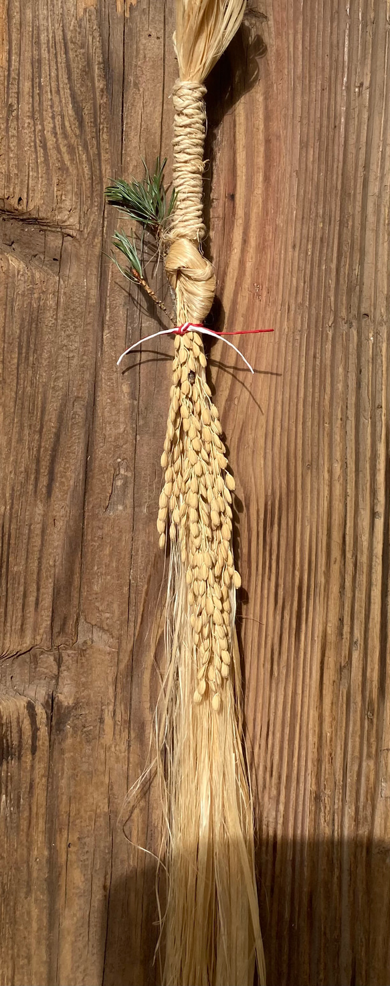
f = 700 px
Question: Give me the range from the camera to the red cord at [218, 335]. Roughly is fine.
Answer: The red cord at [218, 335] sits about 23 cm away.

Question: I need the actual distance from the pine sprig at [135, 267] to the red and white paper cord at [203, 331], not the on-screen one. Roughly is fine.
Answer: They're about 3 cm apart.

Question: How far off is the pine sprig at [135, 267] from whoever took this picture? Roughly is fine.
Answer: The pine sprig at [135, 267] sits about 23 cm away.

